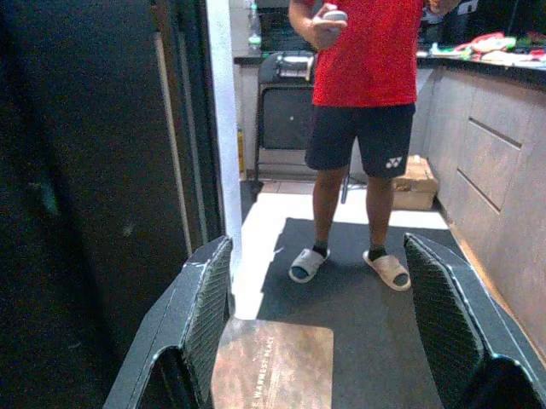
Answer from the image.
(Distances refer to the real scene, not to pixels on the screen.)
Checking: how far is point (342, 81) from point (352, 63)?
62 mm

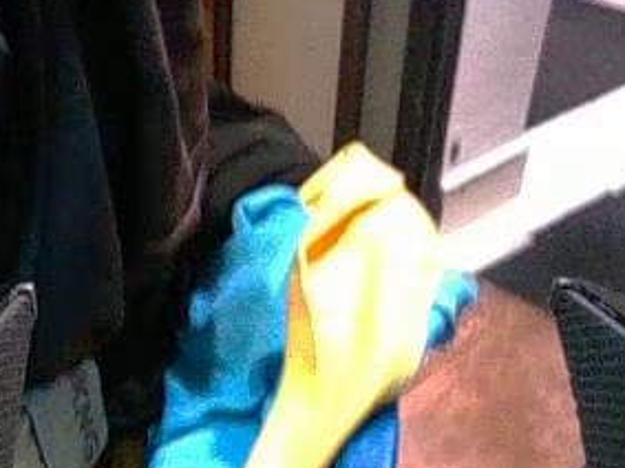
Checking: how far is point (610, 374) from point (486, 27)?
1120 mm

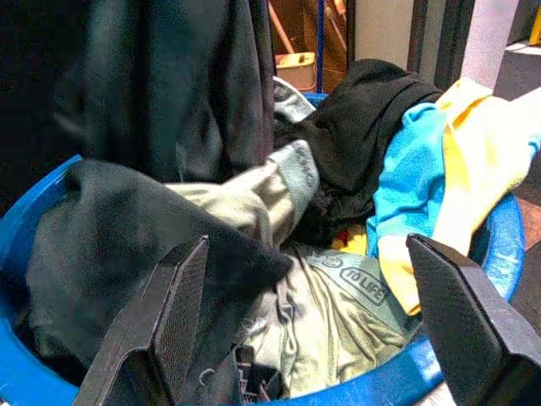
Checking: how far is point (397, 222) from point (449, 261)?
130 mm

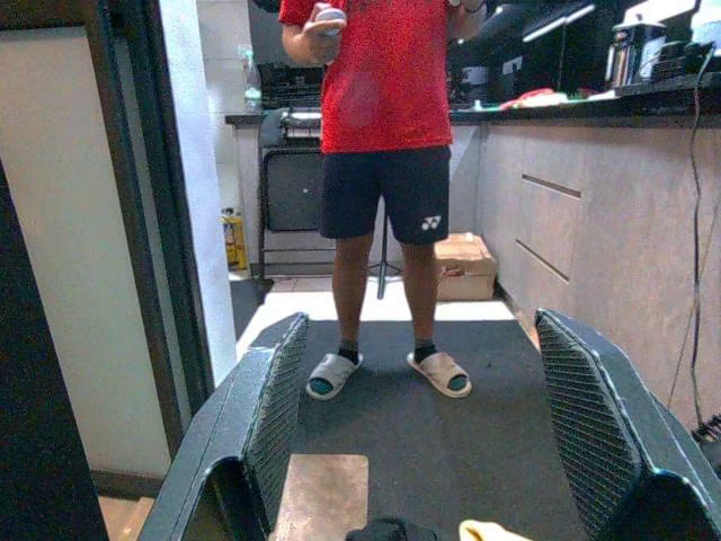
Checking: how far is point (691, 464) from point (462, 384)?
1324 mm

